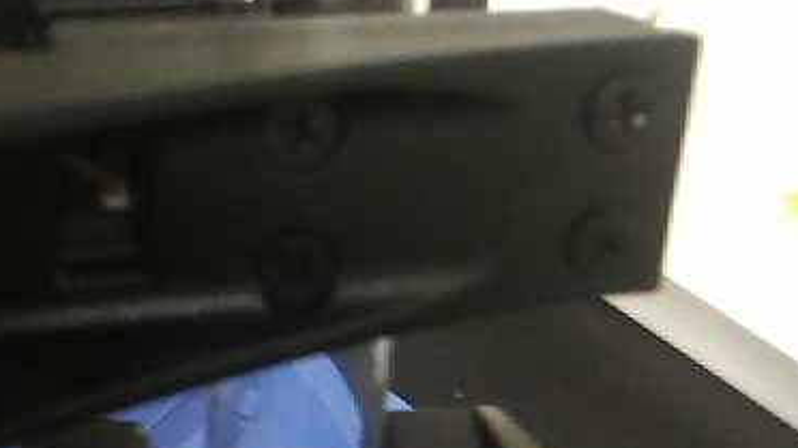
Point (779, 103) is 5.7 centimetres above the tabletop.
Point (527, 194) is 29.0 centimetres above the tabletop.
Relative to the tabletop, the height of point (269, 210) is 29.2 centimetres.
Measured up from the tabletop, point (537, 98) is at 29.7 centimetres.
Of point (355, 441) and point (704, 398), point (704, 398) is lower.
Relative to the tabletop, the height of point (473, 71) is 29.9 centimetres.
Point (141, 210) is 29.2 centimetres above the tabletop.
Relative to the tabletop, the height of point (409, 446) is 25.8 centimetres.
